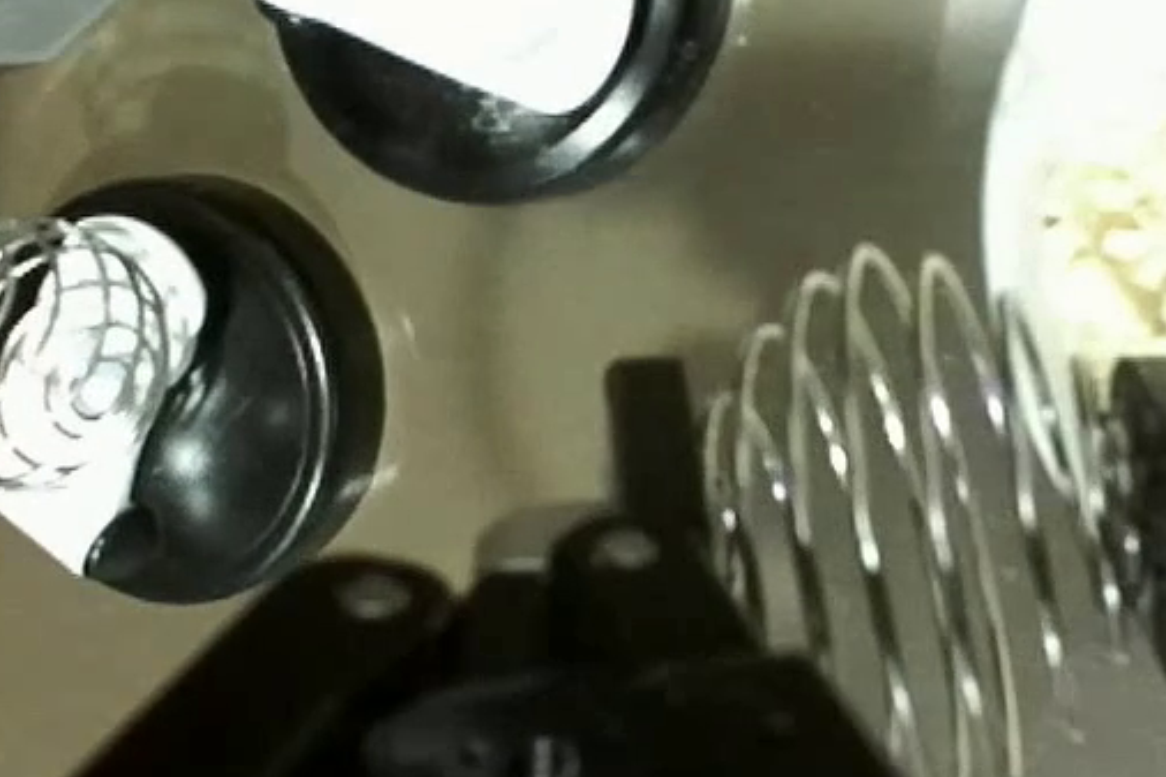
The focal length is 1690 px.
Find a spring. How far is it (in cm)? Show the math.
Location: (26, 358)
Opposite edges: (31, 220), (31, 487)
Size in the image = 487 - 220 = 267 px
Physical size ~ 5.3 cm
Distance = focal length * physical size / size in the image = 1690 * 5.3 / 267 = 33.5 cm
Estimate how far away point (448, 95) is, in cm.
32.3
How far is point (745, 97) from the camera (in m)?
0.34
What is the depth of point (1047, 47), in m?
0.24
